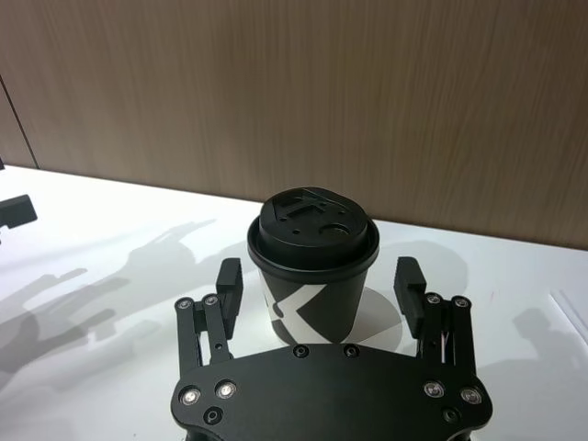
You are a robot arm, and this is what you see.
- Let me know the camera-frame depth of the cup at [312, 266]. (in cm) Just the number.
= 21.7
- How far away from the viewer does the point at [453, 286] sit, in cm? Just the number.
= 33.7
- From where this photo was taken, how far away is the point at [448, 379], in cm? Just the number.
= 10.8
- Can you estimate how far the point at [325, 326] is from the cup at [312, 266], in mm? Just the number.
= 54
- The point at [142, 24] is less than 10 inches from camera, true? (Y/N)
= N
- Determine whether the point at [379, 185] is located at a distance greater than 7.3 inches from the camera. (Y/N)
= Y
